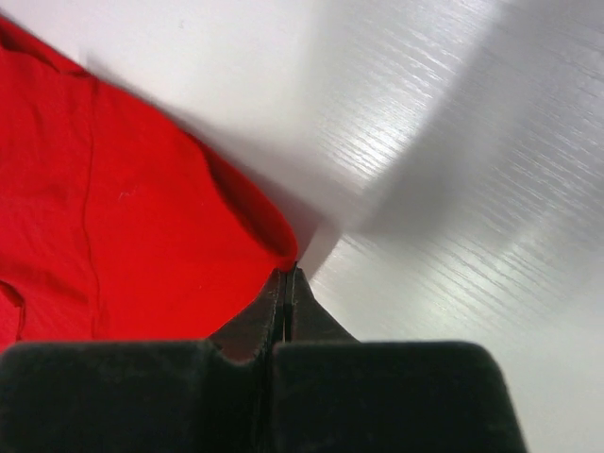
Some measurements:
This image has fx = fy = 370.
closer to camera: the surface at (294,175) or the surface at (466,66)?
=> The surface at (466,66)
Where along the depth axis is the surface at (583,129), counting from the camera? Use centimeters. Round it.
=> 11 centimetres
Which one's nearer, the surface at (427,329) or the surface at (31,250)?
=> The surface at (427,329)
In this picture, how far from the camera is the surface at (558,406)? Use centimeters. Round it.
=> 15 centimetres
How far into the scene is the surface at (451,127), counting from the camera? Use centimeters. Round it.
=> 12 centimetres
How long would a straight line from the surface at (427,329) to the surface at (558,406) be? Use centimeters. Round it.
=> 6 centimetres
